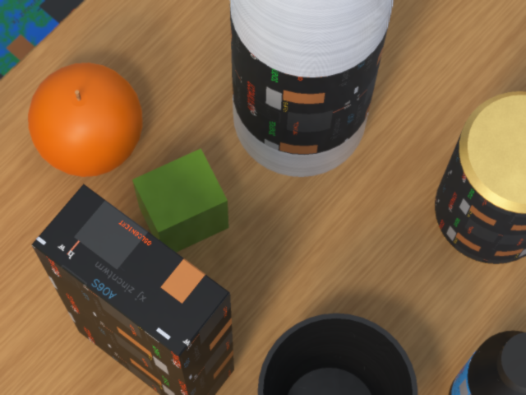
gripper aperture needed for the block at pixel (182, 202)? ~2.0 inches
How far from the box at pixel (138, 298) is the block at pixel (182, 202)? ~6.4 inches
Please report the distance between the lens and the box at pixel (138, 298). ~24.0 inches
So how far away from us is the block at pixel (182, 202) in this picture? ~30.2 inches
